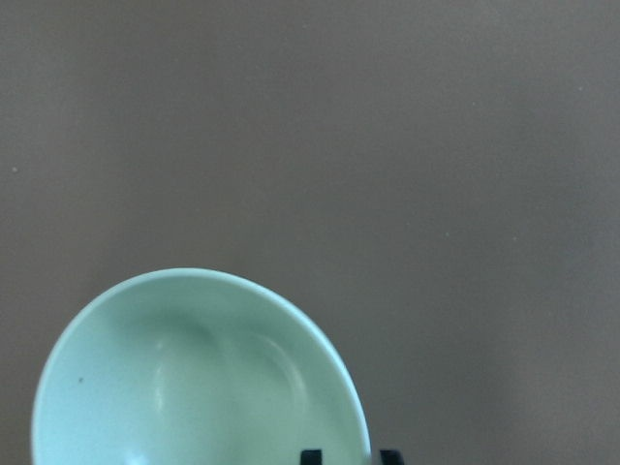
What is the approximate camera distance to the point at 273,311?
203 mm

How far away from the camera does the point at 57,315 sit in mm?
256

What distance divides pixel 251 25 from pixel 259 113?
1.87 inches

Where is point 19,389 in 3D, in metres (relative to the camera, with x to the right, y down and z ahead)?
(-0.170, 0.093, 0.260)

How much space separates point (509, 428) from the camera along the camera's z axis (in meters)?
0.201

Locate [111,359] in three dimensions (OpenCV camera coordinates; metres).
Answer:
(-0.089, 0.058, 0.200)

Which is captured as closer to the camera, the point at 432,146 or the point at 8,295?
the point at 432,146

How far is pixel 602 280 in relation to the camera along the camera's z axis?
0.195 m

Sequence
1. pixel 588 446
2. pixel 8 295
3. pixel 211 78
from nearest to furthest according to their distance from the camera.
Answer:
pixel 588 446
pixel 211 78
pixel 8 295

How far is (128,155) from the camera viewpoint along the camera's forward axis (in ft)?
0.819

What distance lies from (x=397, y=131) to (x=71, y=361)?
0.181 meters

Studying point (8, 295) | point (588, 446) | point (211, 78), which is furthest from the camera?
point (8, 295)

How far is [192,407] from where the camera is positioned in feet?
0.697

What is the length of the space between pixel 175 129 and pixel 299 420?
0.534 feet

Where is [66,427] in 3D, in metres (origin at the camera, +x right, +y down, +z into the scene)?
(-0.106, 0.085, 0.193)

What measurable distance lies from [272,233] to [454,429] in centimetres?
12.7

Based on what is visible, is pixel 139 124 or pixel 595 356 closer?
pixel 595 356

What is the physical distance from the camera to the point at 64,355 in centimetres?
19.0

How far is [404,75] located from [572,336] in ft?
0.467

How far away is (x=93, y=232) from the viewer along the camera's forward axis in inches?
9.95

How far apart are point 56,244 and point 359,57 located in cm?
19.9

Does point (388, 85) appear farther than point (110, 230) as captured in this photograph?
No

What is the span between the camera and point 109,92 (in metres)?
0.254
